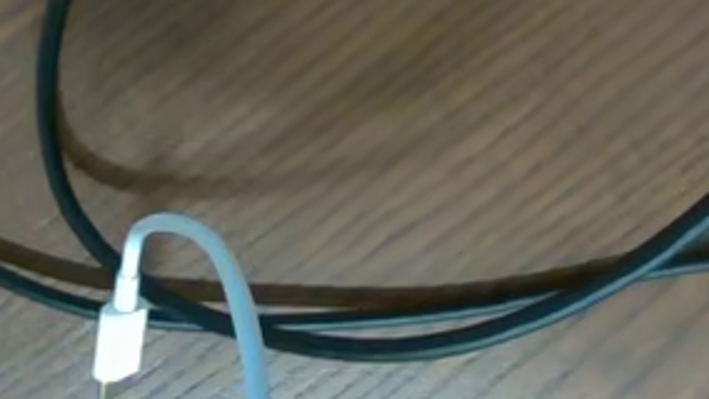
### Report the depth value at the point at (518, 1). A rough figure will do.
0.19 metres or so.

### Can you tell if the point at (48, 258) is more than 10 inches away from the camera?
Nope

